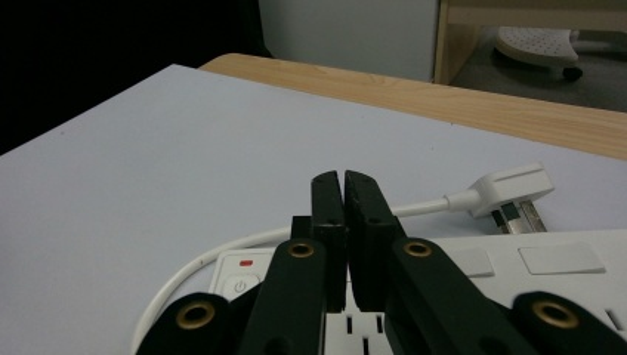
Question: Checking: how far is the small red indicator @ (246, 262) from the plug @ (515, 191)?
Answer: About 14.4 centimetres

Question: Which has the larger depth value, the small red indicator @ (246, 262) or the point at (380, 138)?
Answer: The point at (380, 138)

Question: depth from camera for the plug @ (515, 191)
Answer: About 16.6 centimetres

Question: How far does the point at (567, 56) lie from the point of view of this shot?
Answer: About 133.2 centimetres

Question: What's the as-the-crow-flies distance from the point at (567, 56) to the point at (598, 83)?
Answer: About 16.0 centimetres

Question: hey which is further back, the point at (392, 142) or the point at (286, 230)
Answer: The point at (392, 142)

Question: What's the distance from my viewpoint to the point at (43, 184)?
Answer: About 29.8 centimetres

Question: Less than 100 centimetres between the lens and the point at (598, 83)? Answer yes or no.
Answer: No

